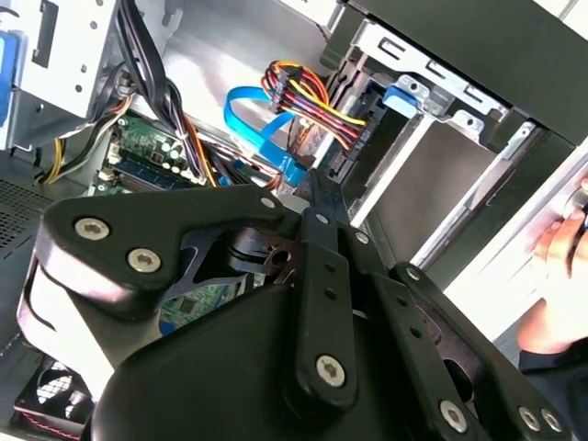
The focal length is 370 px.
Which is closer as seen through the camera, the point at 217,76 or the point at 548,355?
the point at 217,76

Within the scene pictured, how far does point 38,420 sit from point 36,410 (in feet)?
0.033

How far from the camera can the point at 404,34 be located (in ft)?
0.494

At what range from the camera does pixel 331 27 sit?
155mm

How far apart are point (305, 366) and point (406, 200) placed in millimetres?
254

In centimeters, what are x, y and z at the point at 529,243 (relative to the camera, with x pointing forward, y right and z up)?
(40.9, 26.8, -3.0)

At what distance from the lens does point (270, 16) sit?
299 millimetres

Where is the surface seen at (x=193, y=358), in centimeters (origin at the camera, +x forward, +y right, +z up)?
(6.5, -1.8, -2.5)

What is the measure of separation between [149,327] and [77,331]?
13 mm

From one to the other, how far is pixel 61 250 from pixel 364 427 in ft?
0.216

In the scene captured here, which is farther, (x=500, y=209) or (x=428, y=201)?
(x=428, y=201)

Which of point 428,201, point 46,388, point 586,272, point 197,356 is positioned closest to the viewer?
point 197,356

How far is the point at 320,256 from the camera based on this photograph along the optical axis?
9.9 cm

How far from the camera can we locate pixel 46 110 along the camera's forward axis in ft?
0.683

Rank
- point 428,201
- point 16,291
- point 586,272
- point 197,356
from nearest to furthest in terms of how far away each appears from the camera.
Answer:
point 197,356, point 428,201, point 16,291, point 586,272

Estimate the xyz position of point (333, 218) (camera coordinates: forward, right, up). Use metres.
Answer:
(0.137, 0.015, 0.000)

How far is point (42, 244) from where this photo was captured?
0.234 ft

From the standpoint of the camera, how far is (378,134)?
0.192m

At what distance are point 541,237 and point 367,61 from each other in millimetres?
329

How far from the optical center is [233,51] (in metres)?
0.312

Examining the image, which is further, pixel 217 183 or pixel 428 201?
pixel 217 183

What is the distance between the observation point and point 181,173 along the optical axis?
33.7 centimetres

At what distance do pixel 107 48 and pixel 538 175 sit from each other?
216mm
